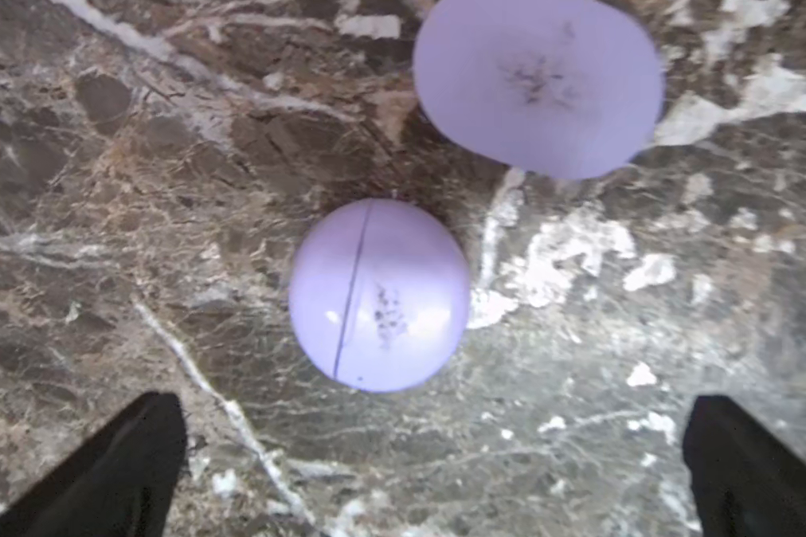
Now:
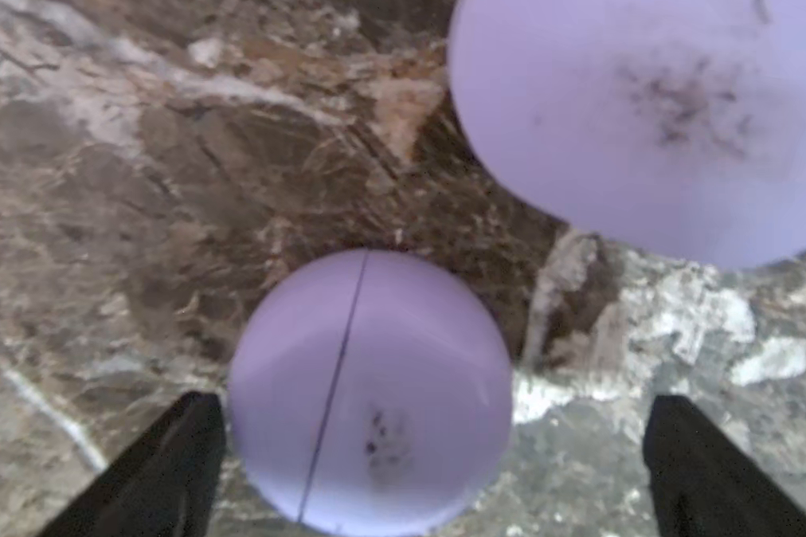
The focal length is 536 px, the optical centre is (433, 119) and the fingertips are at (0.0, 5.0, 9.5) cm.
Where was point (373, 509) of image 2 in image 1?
[383, 361]
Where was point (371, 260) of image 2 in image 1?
[374, 204]
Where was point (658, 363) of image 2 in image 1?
[573, 277]
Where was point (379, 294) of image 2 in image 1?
[379, 218]
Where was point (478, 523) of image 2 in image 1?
[460, 410]
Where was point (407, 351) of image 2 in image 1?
[397, 253]
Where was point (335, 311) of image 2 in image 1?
[352, 230]
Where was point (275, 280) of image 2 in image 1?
[314, 224]
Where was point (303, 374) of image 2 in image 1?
[332, 275]
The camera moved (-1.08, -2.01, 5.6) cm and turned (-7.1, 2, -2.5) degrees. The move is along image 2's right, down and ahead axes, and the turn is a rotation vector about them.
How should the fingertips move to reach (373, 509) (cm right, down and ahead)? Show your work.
Match in image 1: (383, 361)
Lens distortion: small
Without the rotation = (383, 361) rotated by (7.1, -2, 2.5) degrees = (358, 283)
Shift in y = 283 - 509 = -226 px
Pixels from centre = 283 - 119 = 164 px
Depth = (focal length * move down - pixels from centre * move ahead) / shift = (536 * (-2.01) - 164 * 5.6) / (-226) = (-1077.36 - 918.4) / (-226) = -1995.76 / (-226) = 8.8 cm
Right of the camera ≈ -1.0 cm
Down from the camera ≈ 6.0 cm
From the fingertips = (right, down, depth) - fingertips = (-1.0, 6.0, 8.8) - (0.0, 5.0, 9.5) = (-1.0, 1.0, -0.7) cm
Between the fingers? yes
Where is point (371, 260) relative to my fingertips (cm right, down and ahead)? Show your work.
Match in image 1: (374, 204)
Lens distortion: small
Without the rotation = (374, 204) rotated by (7.1, -2, 2.5) degrees = (354, 134)
Shift in y = 134 - 260 = -126 px
Pixels from centre = 134 - 119 = 15 px
Depth = (focal length * move down - pixels from centre * move ahead) / shift = (536 * (-2.01) - 15 * 5.6) / (-126) = (-1077.36 - 84) / (-126) = -1161.36 / (-126) = 9.2 cm
Right of the camera = (x - centre x) * depth / focal length = (371 - 433) * 9.2 / 536 = -1.1 cm
Down from the camera = (y - centre y) * depth / focal length = (260 - 119) * 9.2 / 536 = 2.4 cm
From the fingertips = (right, down, depth) - fingertips = (-1.1, 2.4, 9.2) - (0.0, 5.0, 9.5) = (-1.1, -2.6, -0.3) cm
Between the fingers? no
